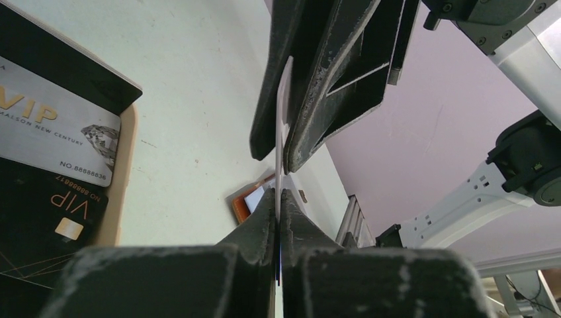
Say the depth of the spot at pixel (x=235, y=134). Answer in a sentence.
In camera coordinates, the spot at pixel (x=235, y=134) has a depth of 384 mm.
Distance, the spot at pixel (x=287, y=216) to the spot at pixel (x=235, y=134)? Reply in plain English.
Straight-line distance, the spot at pixel (x=287, y=216) to the spot at pixel (x=235, y=134): 295 mm.
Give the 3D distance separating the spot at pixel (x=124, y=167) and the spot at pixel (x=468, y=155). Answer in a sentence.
In the real scene, the spot at pixel (x=124, y=167) and the spot at pixel (x=468, y=155) are separated by 800 mm, point to point.
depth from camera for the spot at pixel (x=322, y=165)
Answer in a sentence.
The z-distance from the camera to the spot at pixel (x=322, y=165) is 685 mm.
